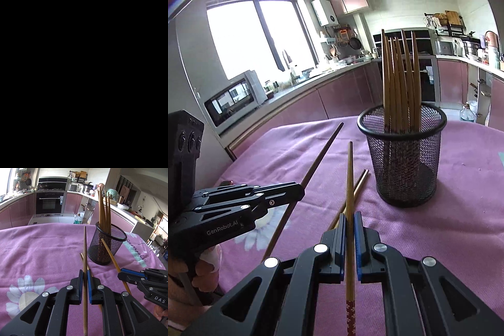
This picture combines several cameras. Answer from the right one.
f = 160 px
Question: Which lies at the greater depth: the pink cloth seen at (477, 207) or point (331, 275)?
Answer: pink cloth seen at (477, 207)

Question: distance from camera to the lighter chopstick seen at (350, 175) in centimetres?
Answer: 15.4

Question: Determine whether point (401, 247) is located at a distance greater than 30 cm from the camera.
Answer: nope

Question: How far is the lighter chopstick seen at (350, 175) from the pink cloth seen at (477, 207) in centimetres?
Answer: 15.1

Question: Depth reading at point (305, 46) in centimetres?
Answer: 168.2

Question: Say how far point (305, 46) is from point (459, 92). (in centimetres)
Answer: 213.2

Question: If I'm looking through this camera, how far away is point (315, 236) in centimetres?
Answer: 17.2

